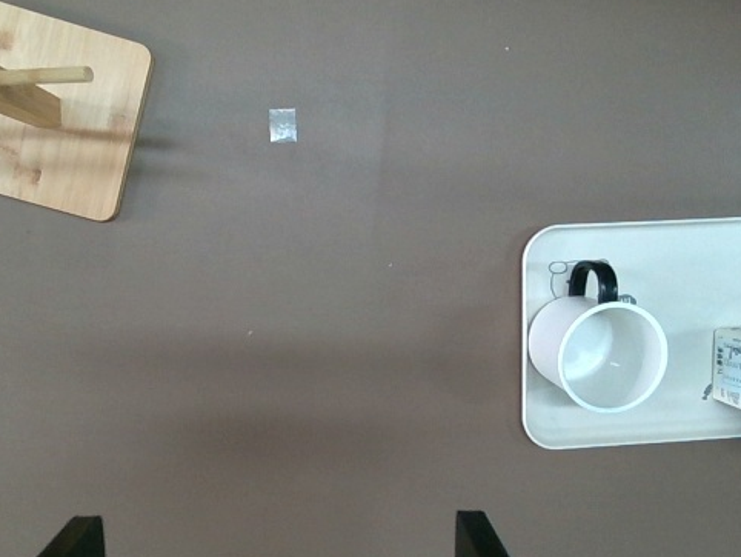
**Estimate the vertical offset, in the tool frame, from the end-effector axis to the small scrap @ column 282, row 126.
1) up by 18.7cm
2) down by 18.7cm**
1

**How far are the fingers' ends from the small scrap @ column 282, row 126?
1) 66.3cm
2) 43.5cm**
2

